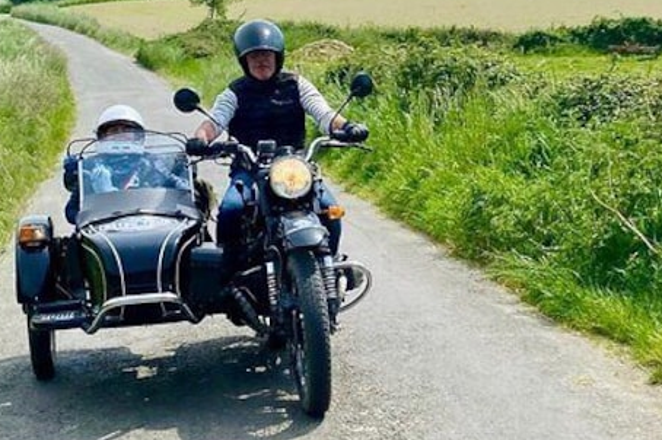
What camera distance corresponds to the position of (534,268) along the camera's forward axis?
9190 mm

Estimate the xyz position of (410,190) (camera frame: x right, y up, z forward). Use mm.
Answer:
(824, 310, 13109)

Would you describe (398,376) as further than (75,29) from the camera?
No

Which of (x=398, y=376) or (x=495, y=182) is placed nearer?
(x=398, y=376)

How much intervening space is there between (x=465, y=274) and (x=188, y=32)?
45277mm

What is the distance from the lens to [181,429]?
21.1ft

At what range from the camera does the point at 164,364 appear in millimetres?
7710

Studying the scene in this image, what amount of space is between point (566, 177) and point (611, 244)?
1437 millimetres

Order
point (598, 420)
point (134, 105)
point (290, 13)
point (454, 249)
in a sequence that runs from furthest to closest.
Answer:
point (290, 13), point (134, 105), point (454, 249), point (598, 420)

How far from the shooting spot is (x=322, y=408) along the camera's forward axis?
6351mm

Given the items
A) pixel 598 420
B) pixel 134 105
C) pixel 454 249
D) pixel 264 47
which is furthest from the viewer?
pixel 134 105

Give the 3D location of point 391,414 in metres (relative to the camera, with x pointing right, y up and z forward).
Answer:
(0.31, -0.98, 6.44)

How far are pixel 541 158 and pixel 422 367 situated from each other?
4518 mm

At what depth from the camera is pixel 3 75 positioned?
80.8 ft

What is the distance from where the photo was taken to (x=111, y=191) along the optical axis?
730 cm

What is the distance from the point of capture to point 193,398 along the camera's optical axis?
6.97m

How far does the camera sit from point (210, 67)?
33587 millimetres

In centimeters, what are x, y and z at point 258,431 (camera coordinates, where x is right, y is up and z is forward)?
(-35, -104, 631)

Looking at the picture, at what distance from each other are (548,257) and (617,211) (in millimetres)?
738

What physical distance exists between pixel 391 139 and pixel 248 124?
7424 millimetres

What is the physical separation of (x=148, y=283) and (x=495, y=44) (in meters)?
45.9

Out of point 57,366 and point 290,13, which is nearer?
point 57,366

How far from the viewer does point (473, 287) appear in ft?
31.3
